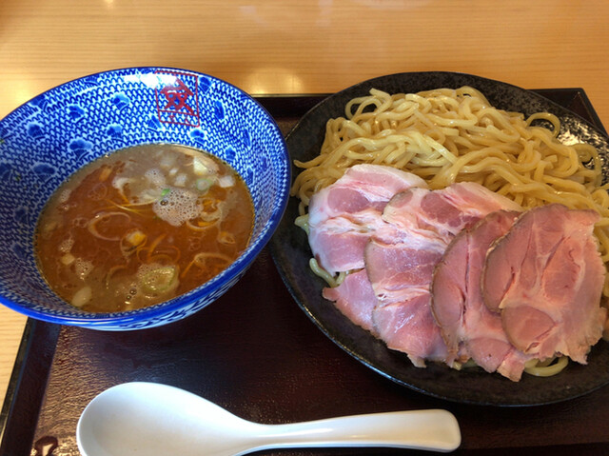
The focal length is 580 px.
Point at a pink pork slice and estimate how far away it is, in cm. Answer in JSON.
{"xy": [420, 263], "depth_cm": 33.7}
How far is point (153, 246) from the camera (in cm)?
31.6
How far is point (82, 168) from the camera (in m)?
0.350
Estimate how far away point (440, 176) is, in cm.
38.7
